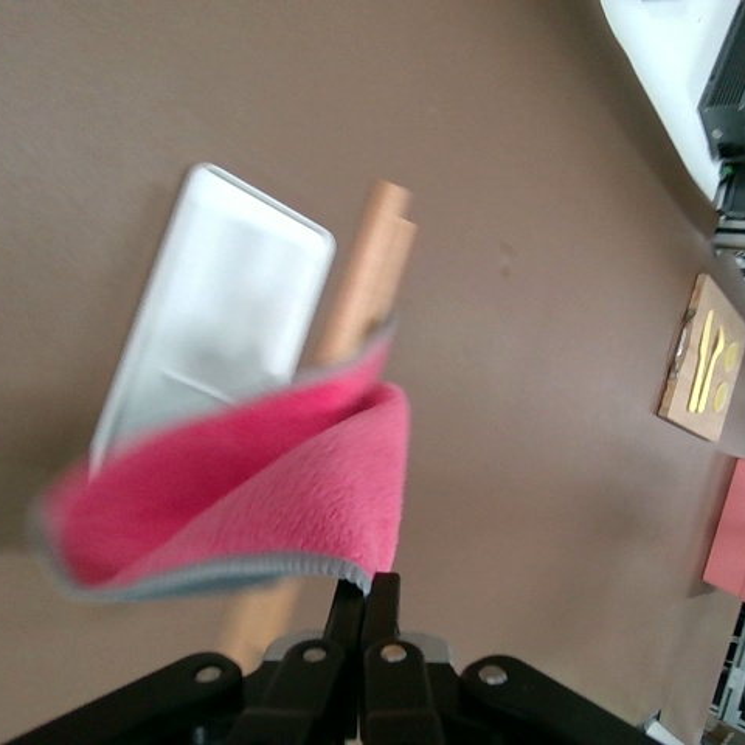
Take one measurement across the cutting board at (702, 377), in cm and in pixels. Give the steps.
Actual size ≈ 24.2 cm
Edges: (688, 431), (724, 294)
Size in the image = √((724 - 688)² + (431 - 294)²) = 142 px
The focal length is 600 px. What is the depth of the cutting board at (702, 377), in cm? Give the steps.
Depth = focal length · actual size / size in the image = 600 · 24.2 / 142 = 102.3 cm
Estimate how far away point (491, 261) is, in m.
0.557
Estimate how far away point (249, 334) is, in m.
0.388
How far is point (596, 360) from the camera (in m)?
0.758
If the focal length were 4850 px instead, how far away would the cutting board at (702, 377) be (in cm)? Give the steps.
Depth = focal length · actual size / size in the image = 4850 · 24.2 / 142 = 826.5 cm
